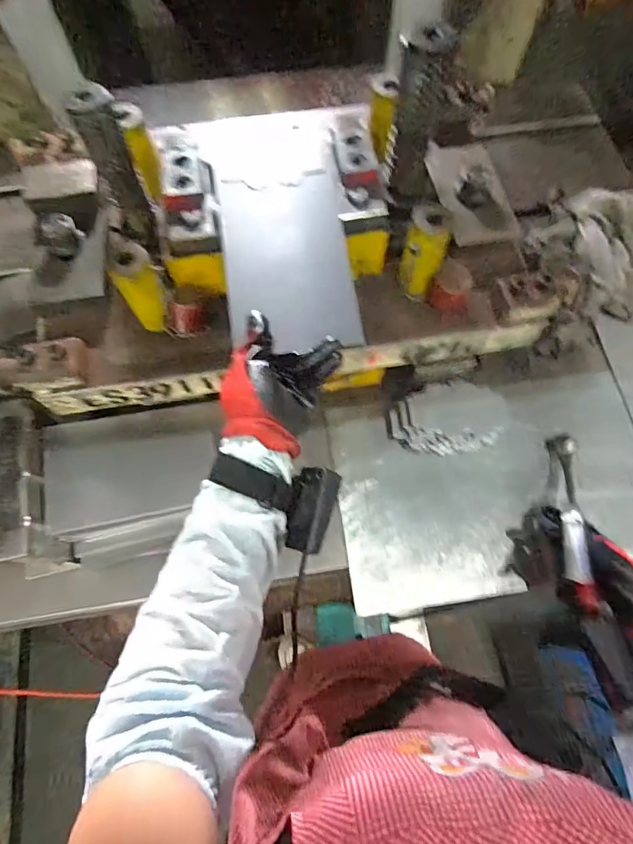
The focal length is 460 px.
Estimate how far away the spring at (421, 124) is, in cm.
45.7
